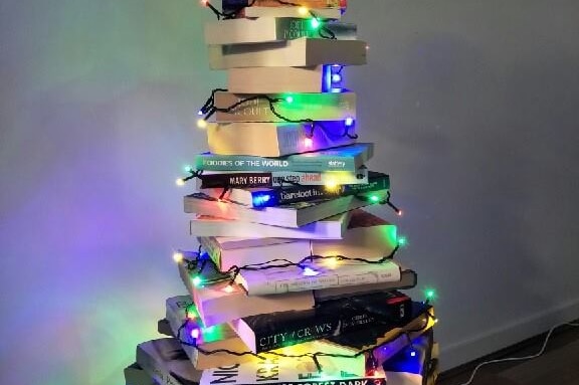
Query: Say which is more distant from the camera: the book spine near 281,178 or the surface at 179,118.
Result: surface at 179,118
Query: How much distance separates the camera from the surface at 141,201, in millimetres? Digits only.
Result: 1730
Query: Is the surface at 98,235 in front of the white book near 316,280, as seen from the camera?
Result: No.
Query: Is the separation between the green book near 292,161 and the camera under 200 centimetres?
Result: Yes.
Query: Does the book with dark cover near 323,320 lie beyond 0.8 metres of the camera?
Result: Yes.
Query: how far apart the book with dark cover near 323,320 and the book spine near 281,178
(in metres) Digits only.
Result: 0.191
